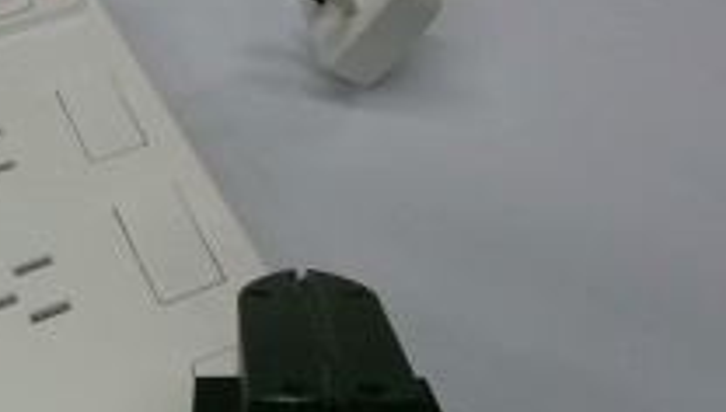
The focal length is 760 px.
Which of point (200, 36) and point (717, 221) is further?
point (200, 36)

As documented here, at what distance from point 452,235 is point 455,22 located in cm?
8.8

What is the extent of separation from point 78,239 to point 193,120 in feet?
0.23

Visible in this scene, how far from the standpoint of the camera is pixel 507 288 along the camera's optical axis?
17.9 cm

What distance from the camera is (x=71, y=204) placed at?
154 mm

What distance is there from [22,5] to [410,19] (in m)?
0.10

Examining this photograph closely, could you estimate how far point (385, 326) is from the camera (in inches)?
3.65

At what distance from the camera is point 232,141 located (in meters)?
0.21

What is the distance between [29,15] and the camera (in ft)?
0.65

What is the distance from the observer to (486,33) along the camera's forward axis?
24.6cm

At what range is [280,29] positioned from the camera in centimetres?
24.3

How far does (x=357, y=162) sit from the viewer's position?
0.670 ft

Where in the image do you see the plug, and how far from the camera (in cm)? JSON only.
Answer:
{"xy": [364, 8], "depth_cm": 20.9}

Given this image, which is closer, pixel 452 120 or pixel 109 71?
pixel 109 71

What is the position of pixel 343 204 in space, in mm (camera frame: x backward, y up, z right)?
(-193, 0, -5)

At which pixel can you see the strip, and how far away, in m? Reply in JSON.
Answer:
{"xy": [5, 302], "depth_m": 0.136}

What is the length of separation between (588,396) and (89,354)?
0.329 feet

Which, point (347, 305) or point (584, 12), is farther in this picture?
point (584, 12)

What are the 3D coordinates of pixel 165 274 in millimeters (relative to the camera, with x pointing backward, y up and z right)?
(-143, -13, -38)
